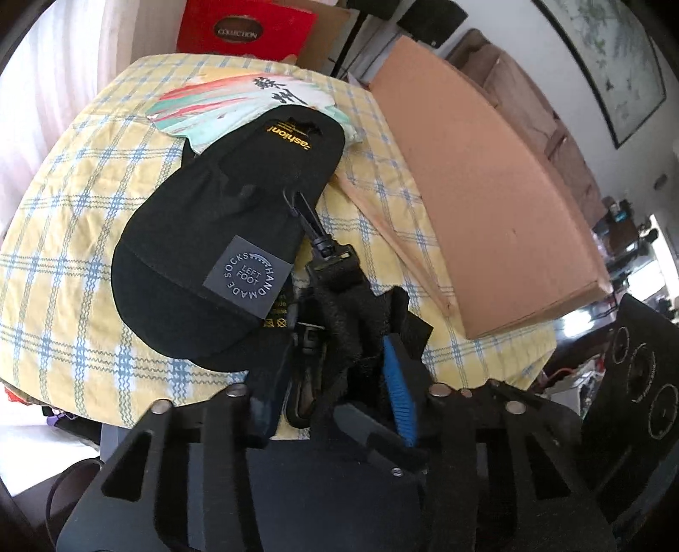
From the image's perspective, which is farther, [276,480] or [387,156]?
[387,156]

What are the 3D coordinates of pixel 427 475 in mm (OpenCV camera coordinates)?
(21, 48, 46)

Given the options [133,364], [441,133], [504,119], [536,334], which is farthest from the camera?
[536,334]

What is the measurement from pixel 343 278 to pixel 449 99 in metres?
0.208

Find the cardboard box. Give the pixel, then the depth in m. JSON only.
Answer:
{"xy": [487, 212], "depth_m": 0.169}

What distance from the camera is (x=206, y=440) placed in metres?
0.054

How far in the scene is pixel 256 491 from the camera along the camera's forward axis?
0.094 metres

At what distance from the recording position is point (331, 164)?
0.180m

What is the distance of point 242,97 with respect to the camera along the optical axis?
7.68 inches

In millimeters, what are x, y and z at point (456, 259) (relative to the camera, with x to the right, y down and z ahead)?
(97, -12, 198)

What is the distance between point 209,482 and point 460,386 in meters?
0.168

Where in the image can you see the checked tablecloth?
[63,254]

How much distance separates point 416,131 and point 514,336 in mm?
235

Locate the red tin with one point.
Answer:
(246, 30)

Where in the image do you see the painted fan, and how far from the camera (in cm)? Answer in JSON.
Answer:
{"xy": [238, 101], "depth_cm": 18.9}

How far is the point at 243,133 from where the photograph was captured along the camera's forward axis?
0.161m

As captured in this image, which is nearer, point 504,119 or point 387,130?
point 504,119

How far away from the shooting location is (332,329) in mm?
118

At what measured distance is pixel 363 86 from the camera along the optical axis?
627 millimetres

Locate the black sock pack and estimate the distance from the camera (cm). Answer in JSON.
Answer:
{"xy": [221, 254], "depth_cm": 12.2}

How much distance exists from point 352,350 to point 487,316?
4.55 inches

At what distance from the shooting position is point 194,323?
4.19 inches
